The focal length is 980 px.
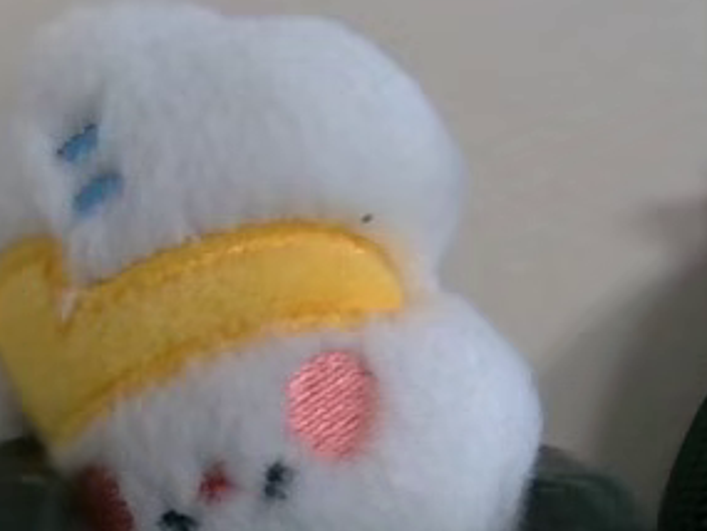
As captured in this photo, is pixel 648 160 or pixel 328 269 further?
pixel 648 160

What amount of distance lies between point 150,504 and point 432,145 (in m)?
0.042

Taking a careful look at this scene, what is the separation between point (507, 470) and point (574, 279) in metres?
0.063

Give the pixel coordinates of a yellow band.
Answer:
[219,298]

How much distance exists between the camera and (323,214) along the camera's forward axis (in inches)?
3.39

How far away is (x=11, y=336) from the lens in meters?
0.084

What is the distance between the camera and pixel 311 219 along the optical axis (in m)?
0.086

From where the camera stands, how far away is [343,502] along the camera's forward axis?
7.5cm

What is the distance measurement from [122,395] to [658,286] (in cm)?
8.9

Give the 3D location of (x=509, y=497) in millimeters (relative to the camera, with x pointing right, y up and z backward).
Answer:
(12, -19, -82)

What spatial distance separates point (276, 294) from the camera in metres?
0.082

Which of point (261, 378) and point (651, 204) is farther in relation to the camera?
point (651, 204)

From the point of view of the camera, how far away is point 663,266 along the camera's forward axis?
0.481 ft

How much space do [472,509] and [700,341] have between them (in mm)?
70

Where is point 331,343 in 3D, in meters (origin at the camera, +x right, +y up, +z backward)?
(-0.002, -0.006, -0.081)

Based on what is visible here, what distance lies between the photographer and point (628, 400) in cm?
12.8

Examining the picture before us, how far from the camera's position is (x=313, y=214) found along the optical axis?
0.086m
